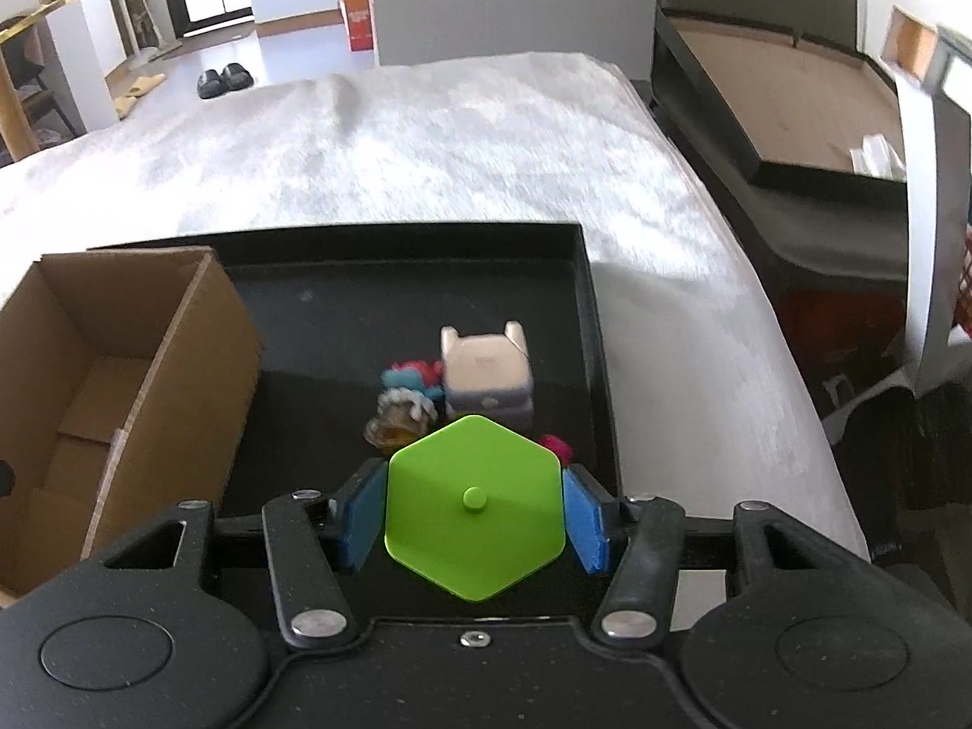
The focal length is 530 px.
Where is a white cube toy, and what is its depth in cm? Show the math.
Location: (486, 368)
Opposite edges: (442, 380), (533, 377)
Apparent span = √((533 − 442)² + (380 − 377)²) = 91 px
True span ≈ 4.5 cm
Depth = focal length × true span / apparent span = 530 × 4.5 / 91 = 26.2 cm
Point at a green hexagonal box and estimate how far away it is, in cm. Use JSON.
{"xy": [476, 509], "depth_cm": 12.6}
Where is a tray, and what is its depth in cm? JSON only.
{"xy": [575, 318], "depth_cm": 33.6}
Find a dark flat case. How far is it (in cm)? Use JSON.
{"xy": [787, 85], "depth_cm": 55.7}
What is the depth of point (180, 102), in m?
1.845
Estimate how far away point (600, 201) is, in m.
0.421
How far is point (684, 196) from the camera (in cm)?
41.2
